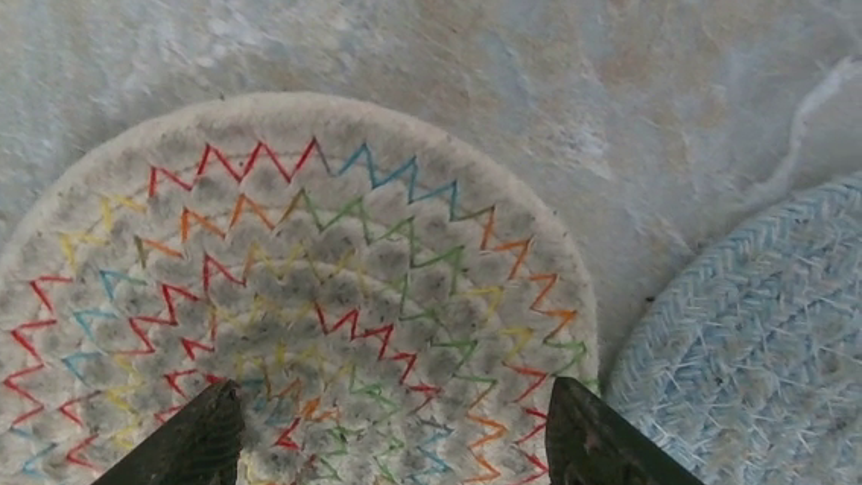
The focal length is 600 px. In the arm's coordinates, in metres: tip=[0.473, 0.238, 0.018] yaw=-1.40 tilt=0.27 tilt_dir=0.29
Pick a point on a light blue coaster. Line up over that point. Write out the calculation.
Light blue coaster: at (763, 339)
Spot straight below the gripper: (394, 404)
Error right in the image ≈ 0.059 m
Error up in the image ≈ 0.011 m
Image right, in the arm's axes = (cos(yaw), sin(yaw)) = (cos(-1.40), sin(-1.40)) = (0.170, -0.985)
Image up, in the arm's axes = (-sin(yaw), cos(yaw)) = (0.985, 0.170)
Move = error right × image right + error up × image up = 0.059 × (0.170, -0.985) + 0.011 × (0.985, 0.170) = (0.021, -0.056) m
Target = tip + move = (0.473, 0.238) + (0.021, -0.056) = (0.494, 0.182) m
Distance to move = √(0.021² + (-0.056)²) = 0.060 m
Lined up before the move (within 0.02 m)? 0.060 ≥ 0.02, so no
